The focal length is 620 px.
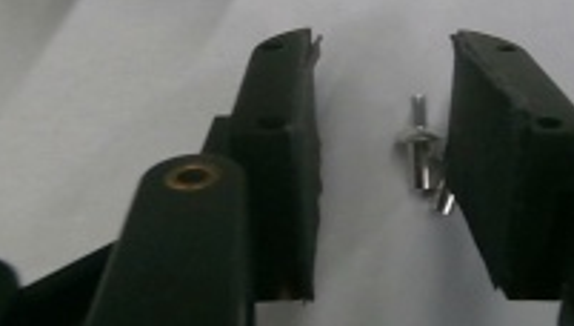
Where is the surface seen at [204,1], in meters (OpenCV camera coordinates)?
(-0.015, -0.031, 0.119)

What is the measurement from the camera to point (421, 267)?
0.380ft

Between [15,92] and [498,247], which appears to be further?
[15,92]

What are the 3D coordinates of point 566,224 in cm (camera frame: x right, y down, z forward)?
(3.6, 0.8, 7.8)

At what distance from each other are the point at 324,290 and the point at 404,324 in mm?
16

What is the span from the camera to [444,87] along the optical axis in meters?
0.119

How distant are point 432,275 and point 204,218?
0.062m

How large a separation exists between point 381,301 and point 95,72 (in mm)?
68

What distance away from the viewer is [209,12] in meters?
0.119

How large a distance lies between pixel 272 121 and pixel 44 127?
0.055m

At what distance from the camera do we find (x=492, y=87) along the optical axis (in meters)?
0.084

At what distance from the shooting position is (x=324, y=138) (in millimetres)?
118

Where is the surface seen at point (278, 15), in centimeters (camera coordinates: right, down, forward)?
(-0.1, -2.8, 11.9)

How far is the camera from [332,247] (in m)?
0.116

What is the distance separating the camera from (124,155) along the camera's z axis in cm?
11.6

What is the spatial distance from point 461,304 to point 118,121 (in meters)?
0.072

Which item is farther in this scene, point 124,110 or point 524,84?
point 124,110

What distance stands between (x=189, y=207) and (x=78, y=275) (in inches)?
0.55

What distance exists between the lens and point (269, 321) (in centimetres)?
11.4

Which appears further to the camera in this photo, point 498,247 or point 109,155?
point 109,155

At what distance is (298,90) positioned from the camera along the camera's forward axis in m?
0.087
